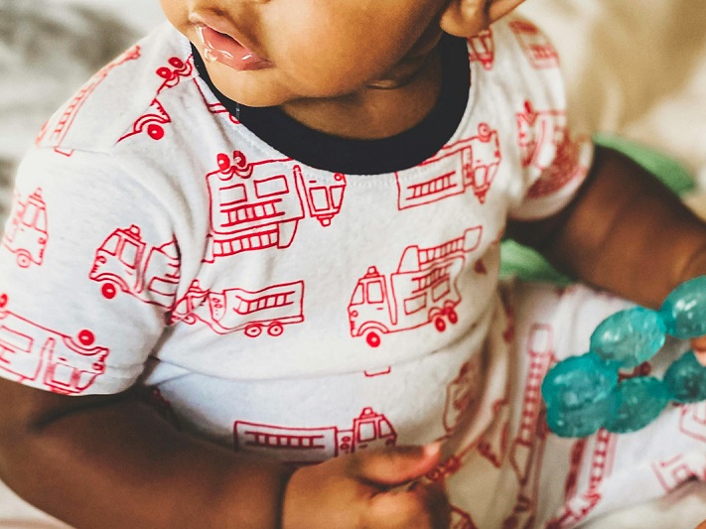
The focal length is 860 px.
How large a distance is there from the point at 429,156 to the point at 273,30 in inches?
6.2

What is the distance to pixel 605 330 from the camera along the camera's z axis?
581 millimetres

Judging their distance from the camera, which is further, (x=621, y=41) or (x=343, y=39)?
(x=621, y=41)

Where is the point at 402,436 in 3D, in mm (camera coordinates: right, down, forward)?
(34, 117, 587)

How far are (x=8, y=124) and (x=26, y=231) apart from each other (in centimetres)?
42

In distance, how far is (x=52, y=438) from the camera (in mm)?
503

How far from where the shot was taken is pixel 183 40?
0.50 m

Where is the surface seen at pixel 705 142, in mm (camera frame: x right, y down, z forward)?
(387, -134, 939)

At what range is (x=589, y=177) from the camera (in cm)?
71

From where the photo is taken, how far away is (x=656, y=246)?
69 centimetres

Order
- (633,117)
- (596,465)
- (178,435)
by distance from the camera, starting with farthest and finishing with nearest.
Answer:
1. (633,117)
2. (596,465)
3. (178,435)

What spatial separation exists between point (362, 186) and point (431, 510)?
0.19 meters

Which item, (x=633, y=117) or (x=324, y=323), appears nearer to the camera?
(x=324, y=323)

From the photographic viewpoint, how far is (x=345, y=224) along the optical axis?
1.71 feet

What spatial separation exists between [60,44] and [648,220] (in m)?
0.61

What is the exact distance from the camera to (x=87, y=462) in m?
0.51

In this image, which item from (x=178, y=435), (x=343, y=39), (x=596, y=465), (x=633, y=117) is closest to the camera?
(x=343, y=39)

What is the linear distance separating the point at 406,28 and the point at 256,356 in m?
0.22

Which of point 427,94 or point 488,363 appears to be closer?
point 427,94

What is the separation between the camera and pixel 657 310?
27.2 inches

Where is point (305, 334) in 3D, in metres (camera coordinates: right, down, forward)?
(-0.03, 0.04, 0.54)

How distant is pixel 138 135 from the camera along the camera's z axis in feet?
1.52

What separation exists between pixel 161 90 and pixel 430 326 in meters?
0.23
